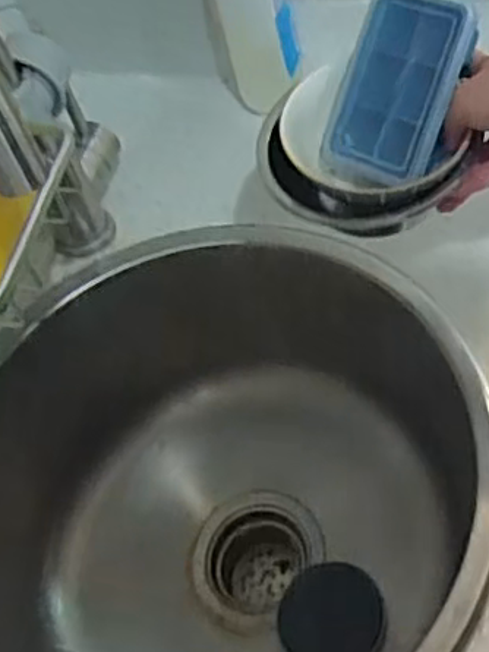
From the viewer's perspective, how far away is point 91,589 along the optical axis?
0.762 meters

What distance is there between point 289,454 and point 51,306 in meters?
0.262

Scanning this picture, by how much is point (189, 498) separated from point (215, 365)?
121 mm

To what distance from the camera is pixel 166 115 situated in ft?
2.638

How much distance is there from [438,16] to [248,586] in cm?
52.8

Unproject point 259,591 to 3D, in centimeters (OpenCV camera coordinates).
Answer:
(1.5, 22.9, 82.3)

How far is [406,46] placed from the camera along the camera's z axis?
521mm

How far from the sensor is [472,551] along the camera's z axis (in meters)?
0.555

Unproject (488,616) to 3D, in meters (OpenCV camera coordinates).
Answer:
(0.141, 0.166, 0.532)

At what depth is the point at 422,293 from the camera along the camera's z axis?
2.140 ft

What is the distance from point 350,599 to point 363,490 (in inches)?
4.96

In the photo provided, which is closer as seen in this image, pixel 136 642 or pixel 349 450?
pixel 136 642

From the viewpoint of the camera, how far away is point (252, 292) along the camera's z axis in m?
0.755

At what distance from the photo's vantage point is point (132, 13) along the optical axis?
31.23 inches

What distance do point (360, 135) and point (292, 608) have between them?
0.387m

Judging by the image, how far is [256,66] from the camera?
2.466 ft

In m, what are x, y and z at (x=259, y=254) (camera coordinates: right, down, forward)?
(0.013, -0.058, 0.724)

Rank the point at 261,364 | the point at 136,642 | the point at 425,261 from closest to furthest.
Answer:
the point at 425,261 < the point at 136,642 < the point at 261,364

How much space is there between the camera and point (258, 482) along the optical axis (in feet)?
2.752

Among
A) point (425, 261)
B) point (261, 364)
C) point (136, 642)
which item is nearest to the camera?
point (425, 261)

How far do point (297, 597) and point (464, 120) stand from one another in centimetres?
41.3

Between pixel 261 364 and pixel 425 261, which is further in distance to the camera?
pixel 261 364

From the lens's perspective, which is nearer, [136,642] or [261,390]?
[136,642]
